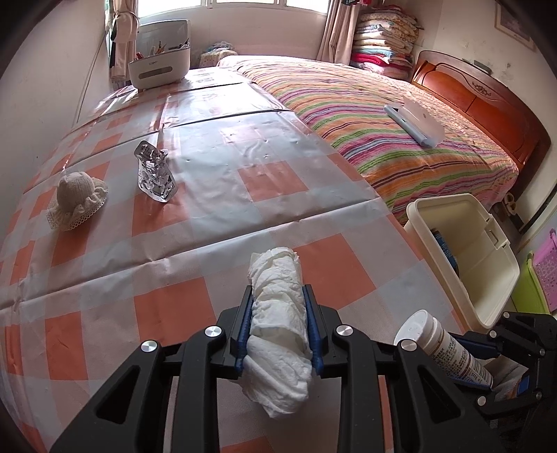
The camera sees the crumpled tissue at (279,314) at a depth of 8.6 cm.
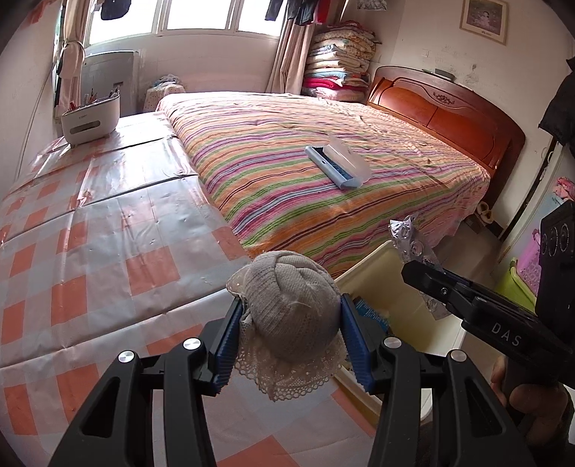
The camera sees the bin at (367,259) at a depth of 27.3 cm.
